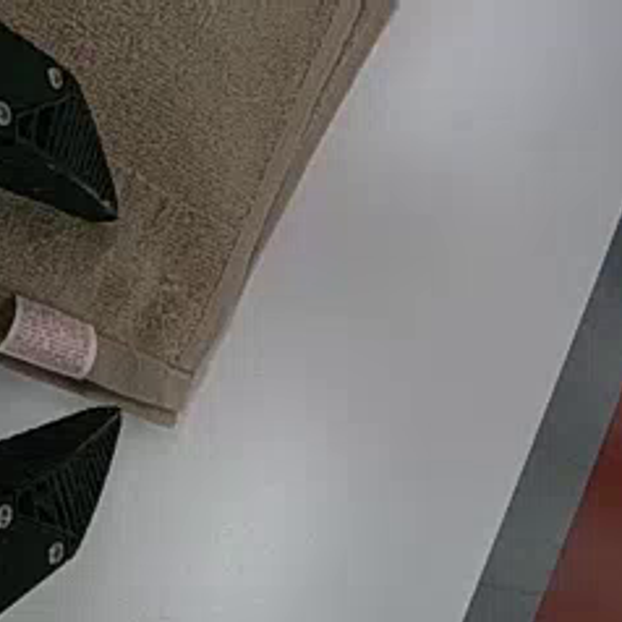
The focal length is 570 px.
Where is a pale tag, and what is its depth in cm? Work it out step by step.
Location: (48, 341)
Edges: (41, 368), (60, 311)
Apparent size = sqrt((60 - 41)^2 + (368 - 311)^2) = 60 px
Real size: about 1.9 cm
Distance from the camera = focal length * real size / apparent size = 570 * 1.9 / 60 = 18.1 cm
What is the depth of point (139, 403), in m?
0.203
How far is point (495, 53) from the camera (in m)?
0.280
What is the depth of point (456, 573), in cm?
31.9
